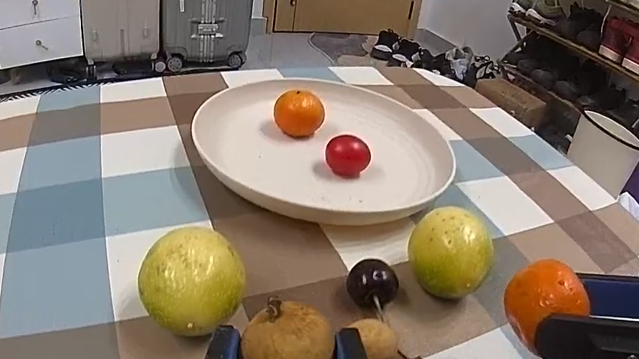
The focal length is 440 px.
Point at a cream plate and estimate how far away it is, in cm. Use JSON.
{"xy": [276, 171], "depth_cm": 31.5}
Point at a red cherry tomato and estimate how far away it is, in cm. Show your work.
Position in the image: (348, 156)
Edge pixels: (331, 139), (362, 171)
Size in the image = √((362 − 331)² + (171 − 139)²) = 45 px
Physical size ≈ 3.1 cm
Depth = focal length × physical size / size in the image = 440 × 3.1 / 45 = 30.3 cm
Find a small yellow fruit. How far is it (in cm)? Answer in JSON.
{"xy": [380, 343], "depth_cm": 18.6}
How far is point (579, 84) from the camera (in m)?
1.309
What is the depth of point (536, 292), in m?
0.148
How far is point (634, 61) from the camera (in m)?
1.017
